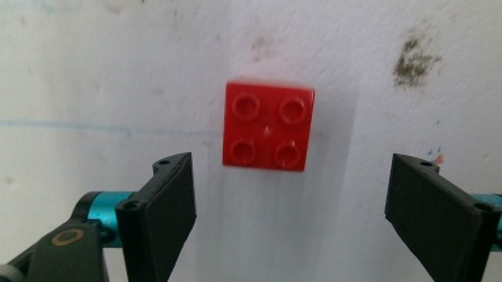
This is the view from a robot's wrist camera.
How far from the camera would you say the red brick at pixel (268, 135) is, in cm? 10.8 cm
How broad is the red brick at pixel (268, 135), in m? 0.033 m
